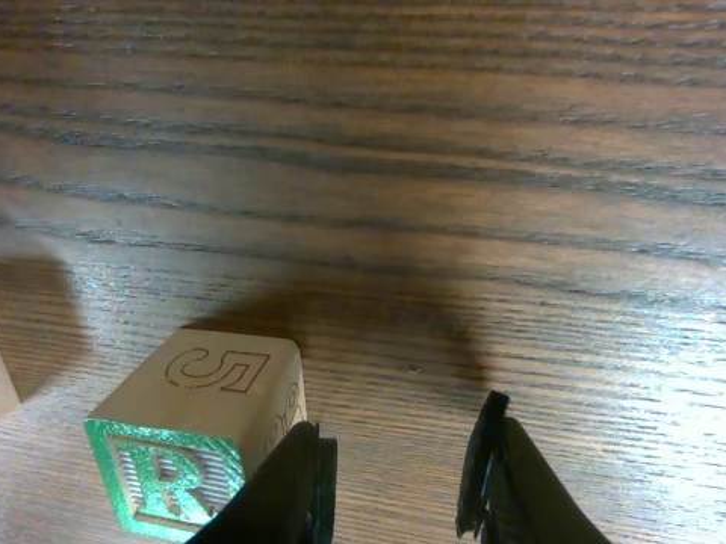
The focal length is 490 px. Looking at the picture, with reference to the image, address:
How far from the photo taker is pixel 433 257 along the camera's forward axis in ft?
0.306

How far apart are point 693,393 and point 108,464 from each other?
4.35 inches

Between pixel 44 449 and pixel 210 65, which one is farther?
pixel 44 449

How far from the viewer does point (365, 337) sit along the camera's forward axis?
104 millimetres

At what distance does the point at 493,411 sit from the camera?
0.088m

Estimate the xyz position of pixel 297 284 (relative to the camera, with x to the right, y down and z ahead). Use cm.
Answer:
(-1.4, 0.3, 10.2)

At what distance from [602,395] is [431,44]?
7.4cm

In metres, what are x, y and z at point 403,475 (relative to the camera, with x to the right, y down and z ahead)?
(0.010, 0.049, 0.118)

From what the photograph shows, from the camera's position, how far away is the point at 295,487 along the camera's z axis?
0.218ft

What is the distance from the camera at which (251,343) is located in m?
0.107

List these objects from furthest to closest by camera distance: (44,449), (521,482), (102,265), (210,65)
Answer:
(44,449) → (102,265) → (210,65) → (521,482)

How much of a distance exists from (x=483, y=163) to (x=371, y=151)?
0.020m

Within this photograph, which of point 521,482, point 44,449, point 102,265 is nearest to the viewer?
point 521,482

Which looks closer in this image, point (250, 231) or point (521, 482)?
point (521, 482)

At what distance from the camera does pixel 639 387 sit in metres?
0.095

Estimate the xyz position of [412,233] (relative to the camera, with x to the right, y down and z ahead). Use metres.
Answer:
(0.009, -0.007, 0.092)

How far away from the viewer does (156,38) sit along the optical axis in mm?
87

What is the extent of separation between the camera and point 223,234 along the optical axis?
101 mm

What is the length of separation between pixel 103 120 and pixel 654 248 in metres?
0.105

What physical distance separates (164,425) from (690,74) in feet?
0.330

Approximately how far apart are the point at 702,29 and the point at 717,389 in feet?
0.212

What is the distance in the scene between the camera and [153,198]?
101 mm

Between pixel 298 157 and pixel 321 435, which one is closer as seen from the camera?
pixel 298 157
